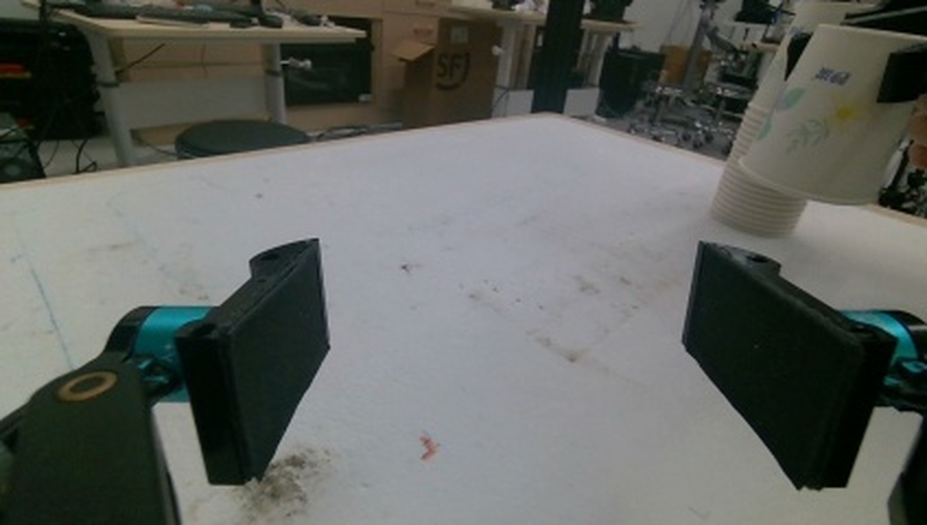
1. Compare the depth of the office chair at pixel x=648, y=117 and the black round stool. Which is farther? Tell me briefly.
The office chair sits farther back.
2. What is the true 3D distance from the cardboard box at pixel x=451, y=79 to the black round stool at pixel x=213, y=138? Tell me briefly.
It comes to 177.0 cm.
